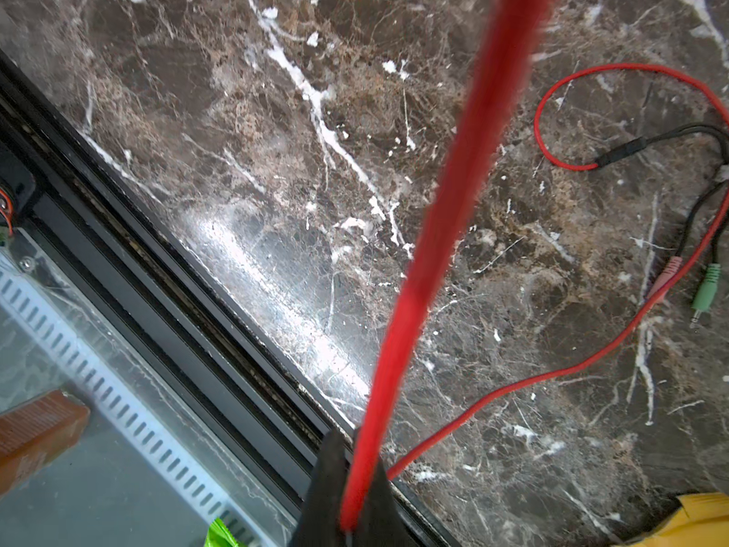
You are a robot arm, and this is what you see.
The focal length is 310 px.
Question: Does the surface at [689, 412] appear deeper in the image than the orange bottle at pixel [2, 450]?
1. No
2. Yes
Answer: 2

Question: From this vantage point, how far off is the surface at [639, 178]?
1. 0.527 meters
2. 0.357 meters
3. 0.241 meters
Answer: 3

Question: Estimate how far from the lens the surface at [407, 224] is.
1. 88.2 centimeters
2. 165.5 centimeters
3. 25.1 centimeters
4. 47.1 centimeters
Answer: 3

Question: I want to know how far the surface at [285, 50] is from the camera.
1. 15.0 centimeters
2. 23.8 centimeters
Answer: 2

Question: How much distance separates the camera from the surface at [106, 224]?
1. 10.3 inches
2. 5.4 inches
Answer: 1

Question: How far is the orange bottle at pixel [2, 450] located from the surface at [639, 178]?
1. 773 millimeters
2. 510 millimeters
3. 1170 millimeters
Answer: 2

